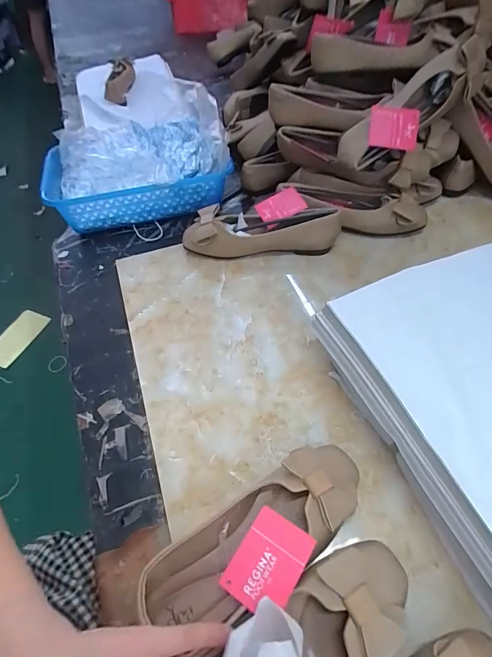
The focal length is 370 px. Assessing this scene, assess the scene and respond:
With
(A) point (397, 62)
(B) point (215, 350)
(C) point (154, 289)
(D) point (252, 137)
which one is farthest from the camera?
(D) point (252, 137)

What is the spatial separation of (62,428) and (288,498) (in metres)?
1.180

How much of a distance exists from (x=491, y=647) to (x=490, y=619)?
0.104 feet

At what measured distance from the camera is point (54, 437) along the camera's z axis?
4.230 feet

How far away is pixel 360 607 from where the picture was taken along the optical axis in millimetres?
288

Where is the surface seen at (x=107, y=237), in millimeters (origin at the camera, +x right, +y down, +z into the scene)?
(-254, -165, 667)

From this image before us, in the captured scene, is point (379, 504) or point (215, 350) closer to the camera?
point (379, 504)

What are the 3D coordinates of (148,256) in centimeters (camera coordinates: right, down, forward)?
(-16.6, -12.2, 62.2)

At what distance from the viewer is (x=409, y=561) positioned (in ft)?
1.134

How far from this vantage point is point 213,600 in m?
0.321

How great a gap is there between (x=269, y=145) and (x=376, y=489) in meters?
0.700

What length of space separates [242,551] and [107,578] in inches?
5.65

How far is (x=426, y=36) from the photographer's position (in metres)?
0.613

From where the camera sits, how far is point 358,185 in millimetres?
652

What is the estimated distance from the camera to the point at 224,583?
30.7cm

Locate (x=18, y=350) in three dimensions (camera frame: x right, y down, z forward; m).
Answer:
(-0.902, 0.087, 1.446)

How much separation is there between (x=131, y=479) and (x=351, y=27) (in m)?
0.856

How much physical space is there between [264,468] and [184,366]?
16.8 centimetres

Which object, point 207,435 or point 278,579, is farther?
point 207,435

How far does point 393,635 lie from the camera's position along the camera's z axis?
28.1 cm

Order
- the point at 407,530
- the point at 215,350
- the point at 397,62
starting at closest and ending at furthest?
the point at 407,530 → the point at 215,350 → the point at 397,62

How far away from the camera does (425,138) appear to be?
0.612 metres

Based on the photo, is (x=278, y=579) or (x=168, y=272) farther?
(x=168, y=272)
